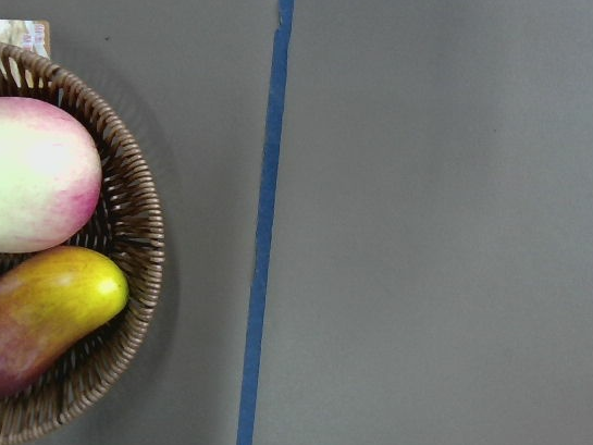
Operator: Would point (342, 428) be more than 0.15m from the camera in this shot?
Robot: Yes.
